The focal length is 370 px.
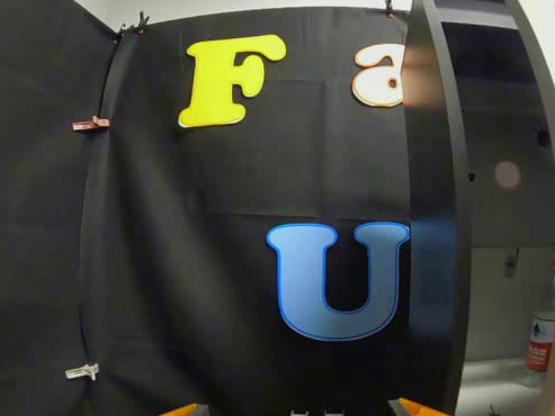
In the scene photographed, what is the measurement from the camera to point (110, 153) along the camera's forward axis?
0.880m

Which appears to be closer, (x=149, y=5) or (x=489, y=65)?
(x=489, y=65)

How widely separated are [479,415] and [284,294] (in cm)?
52.0

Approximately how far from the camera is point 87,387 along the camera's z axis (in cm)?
73.3

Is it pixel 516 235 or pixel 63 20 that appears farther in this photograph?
pixel 63 20

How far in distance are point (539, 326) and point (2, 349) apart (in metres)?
0.981

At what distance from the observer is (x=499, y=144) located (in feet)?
1.934

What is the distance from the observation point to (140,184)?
0.865 metres

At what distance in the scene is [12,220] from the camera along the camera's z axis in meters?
0.626

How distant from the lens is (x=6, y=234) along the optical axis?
1.984 ft

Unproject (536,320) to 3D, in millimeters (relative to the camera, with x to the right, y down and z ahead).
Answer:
(382, 181, 406)

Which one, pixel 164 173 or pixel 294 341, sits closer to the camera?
pixel 294 341

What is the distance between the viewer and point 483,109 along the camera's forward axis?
60.5cm

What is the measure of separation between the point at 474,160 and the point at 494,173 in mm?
49

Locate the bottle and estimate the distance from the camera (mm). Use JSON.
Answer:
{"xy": [544, 328], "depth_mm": 388}

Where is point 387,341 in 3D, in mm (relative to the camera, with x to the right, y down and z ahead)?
(248, 338, 730)

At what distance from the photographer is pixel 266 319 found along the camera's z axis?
79.4cm

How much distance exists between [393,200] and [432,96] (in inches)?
16.62

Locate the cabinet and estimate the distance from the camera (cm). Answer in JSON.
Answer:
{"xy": [437, 199], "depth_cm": 39.4}
